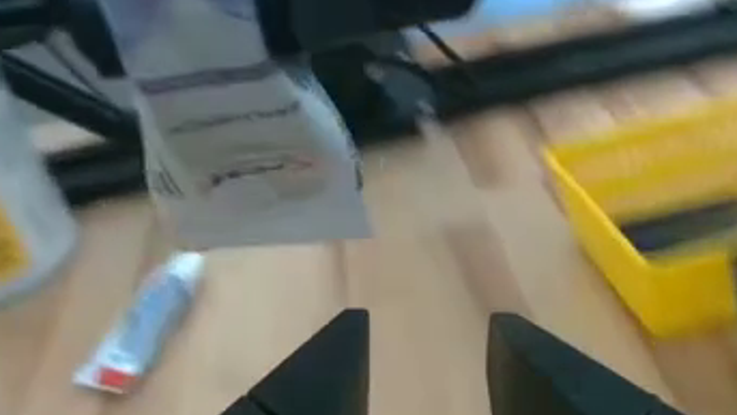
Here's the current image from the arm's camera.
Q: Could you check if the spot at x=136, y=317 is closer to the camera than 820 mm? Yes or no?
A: yes
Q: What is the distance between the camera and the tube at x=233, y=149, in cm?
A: 10.2 cm
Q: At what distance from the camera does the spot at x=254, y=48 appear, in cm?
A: 9.3 cm
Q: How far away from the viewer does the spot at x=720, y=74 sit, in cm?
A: 52.9 cm
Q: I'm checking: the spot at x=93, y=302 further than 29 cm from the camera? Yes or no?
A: yes
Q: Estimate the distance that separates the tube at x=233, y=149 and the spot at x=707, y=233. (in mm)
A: 341 mm
